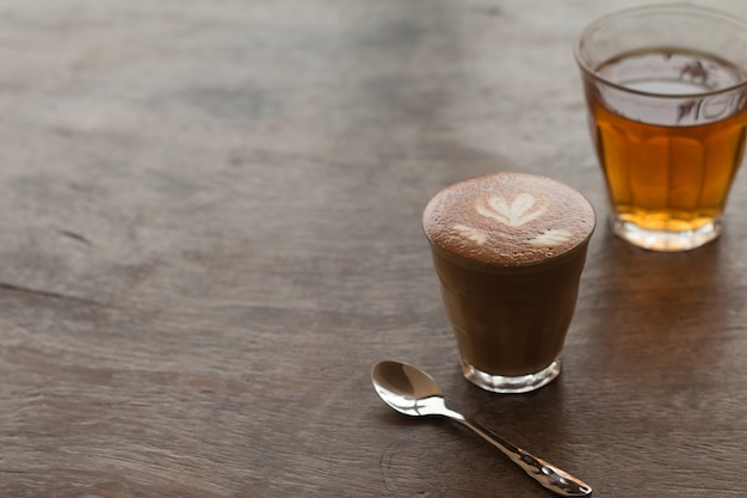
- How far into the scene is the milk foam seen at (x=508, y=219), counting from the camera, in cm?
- Its depth is about 69.5 centimetres.
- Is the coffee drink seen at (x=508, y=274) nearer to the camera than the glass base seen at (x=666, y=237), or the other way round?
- the coffee drink
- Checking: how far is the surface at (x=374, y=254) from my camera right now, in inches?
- 32.6 inches, roughly.
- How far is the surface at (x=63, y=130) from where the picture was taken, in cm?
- 99.6 centimetres from the camera.
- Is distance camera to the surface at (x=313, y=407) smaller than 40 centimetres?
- no
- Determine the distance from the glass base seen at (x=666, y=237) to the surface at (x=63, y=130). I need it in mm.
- Estimated: 409 millimetres.
